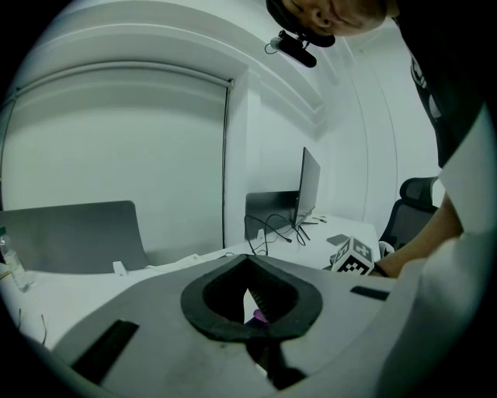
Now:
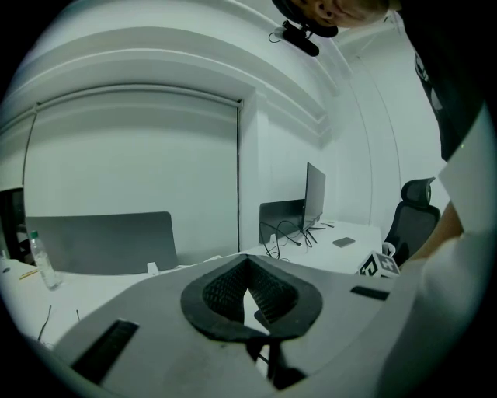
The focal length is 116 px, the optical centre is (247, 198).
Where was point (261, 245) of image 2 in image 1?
[246, 241]
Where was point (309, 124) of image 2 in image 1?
[305, 113]
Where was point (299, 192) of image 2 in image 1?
[292, 183]
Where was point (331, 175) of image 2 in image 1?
[325, 167]
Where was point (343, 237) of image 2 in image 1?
[338, 234]
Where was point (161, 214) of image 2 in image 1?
[125, 204]
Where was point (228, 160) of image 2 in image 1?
[213, 144]
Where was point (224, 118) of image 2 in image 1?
[211, 98]
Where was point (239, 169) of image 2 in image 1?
[225, 155]
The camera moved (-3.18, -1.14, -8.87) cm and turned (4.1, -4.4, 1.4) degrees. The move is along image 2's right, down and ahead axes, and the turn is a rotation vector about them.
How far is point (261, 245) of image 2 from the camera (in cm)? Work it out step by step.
Match in image 1: (246, 241)
Lens distortion: small
Corrected for the turn = (246, 241) rotated by (-4.1, 4.4, -1.4) degrees = (256, 251)
Shift in y = 251 − 245 = 6 px, too small to triangulate
Depth by eye ≈ 66.1 cm
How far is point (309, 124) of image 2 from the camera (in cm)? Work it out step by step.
Match in image 1: (305, 113)
Lens distortion: too large to triangulate
Depth by eye ≈ 104.9 cm
